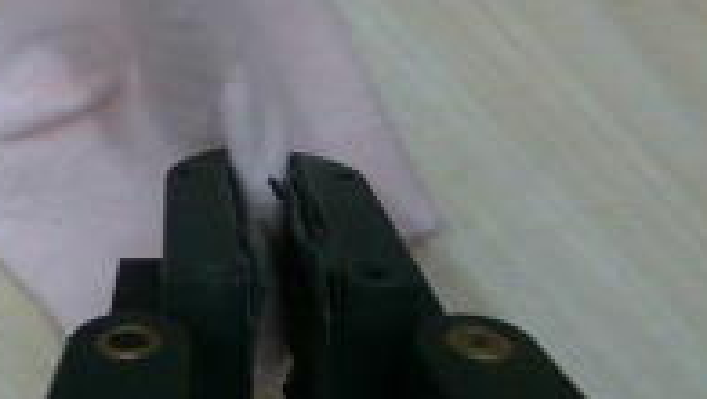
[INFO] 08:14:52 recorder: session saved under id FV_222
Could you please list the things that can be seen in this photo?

A pale pink cloth, a light wood-grain surface and a pair of black gripper jaws are in view.

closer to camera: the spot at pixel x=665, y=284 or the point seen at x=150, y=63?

the point seen at x=150, y=63

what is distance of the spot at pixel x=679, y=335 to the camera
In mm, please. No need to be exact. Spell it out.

one hundred thirty-two millimetres

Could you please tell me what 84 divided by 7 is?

84 divided by 7 is 12.

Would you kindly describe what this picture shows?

A black two-jaw gripper is positioned over a wrinkled, pale pink piece of fabric lying on a light wood-grain surface.

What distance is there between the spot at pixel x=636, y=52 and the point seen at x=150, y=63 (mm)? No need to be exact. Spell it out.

eighty-two millimetres

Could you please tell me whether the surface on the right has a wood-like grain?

Yes, the surface on the right has a light, wood-like grain.

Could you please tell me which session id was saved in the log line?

The id is FV_222.

